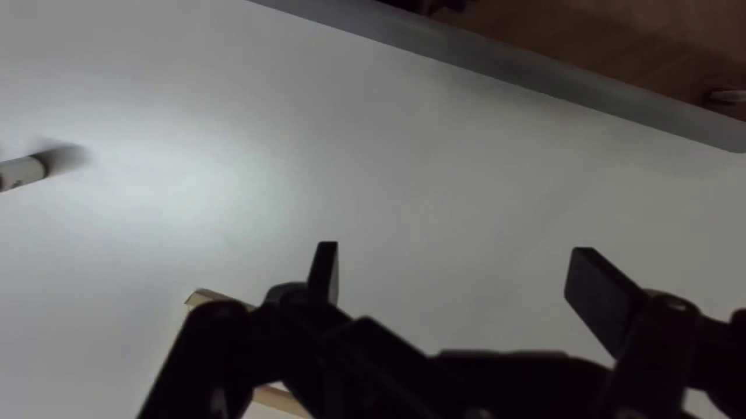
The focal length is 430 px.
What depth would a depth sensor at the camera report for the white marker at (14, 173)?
about 0.363 meters
